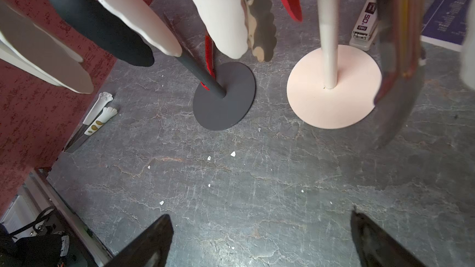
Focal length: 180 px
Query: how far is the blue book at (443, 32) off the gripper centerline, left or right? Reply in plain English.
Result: Relative to the jaws, the side-to-side position of the blue book at (443, 32) is 25.2 cm right.
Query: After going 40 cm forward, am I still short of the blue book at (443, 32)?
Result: no
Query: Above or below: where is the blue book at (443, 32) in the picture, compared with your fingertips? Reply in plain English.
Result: The blue book at (443, 32) appears above the fingertips in the picture.
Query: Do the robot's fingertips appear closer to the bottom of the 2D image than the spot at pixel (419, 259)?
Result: No.
